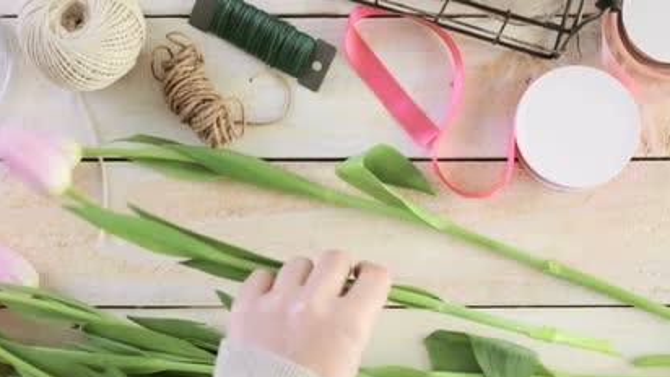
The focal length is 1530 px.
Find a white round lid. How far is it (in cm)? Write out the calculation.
Pixel: (578, 127)
Endpoints: (516, 124), (639, 130)
Size in the image = sqrt((639 - 516)^2 + (130 - 124)^2) = 123 px
Real size ≈ 7.4 cm
Distance from the camera = focal length * real size / size in the image = 1530 * 7.4 / 123 = 92.0 cm
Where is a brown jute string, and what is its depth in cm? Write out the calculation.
Pixel: (204, 93)
Endpoints: (153, 52), (246, 127)
Size in the image = sqrt((246 - 153)^2 + (127 - 52)^2) = 119 px
Real size ≈ 7.2 cm
Distance from the camera = focal length * real size / size in the image = 1530 * 7.2 / 119 = 92.6 cm
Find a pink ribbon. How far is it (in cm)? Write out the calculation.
Pixel: (408, 104)
Endpoints: (350, 12), (496, 192)
Size in the image = sqrt((496 - 350)^2 + (192 - 12)^2) = 232 px
Real size ≈ 14.2 cm
Distance from the camera = focal length * real size / size in the image = 1530 * 14.2 / 232 = 93.6 cm
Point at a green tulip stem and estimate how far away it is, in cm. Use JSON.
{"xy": [430, 221], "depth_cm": 91.0}
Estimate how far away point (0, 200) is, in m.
0.953
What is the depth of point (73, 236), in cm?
95.3
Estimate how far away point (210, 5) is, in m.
0.933
